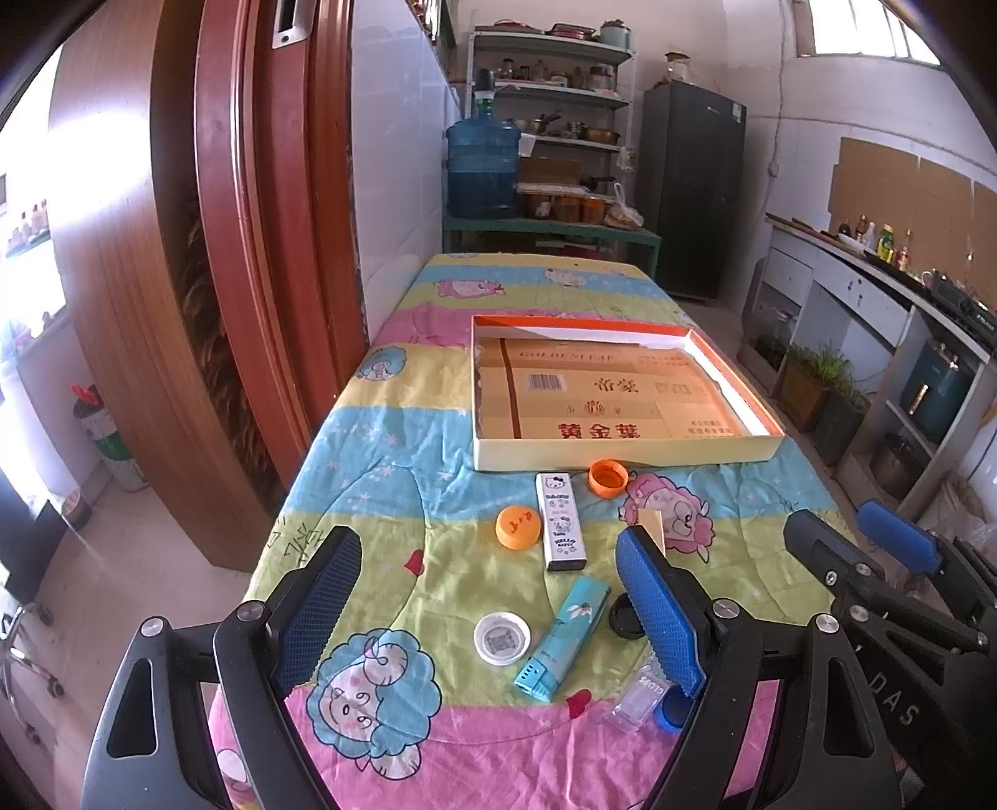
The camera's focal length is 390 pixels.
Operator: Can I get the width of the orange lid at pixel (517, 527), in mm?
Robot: 30
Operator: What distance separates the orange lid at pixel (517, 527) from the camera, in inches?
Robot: 9.6
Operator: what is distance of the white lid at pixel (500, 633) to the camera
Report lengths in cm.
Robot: 19.6
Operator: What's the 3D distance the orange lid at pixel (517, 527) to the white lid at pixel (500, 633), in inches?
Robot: 2.8
